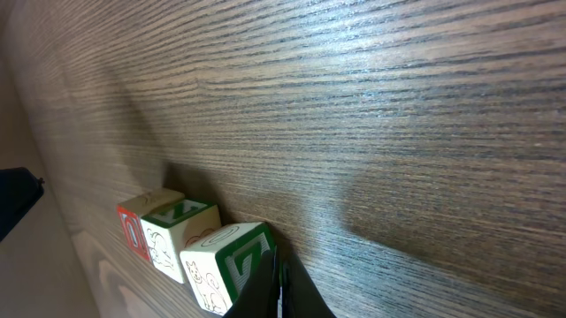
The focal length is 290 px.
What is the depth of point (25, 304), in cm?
45.3
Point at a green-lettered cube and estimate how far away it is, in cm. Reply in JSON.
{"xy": [221, 259], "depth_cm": 11.1}
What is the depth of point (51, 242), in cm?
47.0
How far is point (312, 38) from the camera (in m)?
0.089
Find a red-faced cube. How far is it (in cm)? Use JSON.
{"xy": [157, 200], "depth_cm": 16.7}
